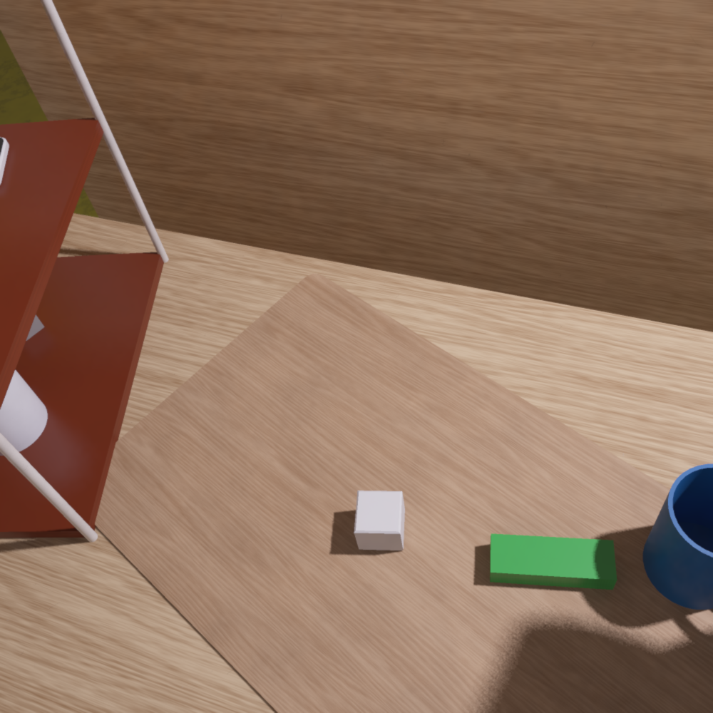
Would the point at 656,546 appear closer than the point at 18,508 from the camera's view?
Yes

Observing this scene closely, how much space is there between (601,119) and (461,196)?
0.661ft

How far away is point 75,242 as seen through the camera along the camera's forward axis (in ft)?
3.05

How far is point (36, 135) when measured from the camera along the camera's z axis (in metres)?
0.73

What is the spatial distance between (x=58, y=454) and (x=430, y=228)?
539 millimetres

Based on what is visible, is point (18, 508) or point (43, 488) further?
point (18, 508)

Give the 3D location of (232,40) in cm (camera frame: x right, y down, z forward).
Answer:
(-14.2, -36.1, 87.9)

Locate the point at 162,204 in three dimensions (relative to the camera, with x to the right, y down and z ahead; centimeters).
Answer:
(-29.4, -23.0, 117.0)

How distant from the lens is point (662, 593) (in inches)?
23.66

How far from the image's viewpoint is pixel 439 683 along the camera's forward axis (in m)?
0.58

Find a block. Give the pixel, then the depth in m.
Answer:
(552,561), 0.607 m

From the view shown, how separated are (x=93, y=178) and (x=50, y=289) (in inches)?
14.64

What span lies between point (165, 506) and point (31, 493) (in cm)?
12.8

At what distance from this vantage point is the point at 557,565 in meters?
0.60

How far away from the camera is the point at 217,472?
2.346 feet

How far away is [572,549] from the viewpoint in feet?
2.00

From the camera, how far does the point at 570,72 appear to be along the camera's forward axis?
2.515ft

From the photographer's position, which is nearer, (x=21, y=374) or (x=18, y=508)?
(x=18, y=508)
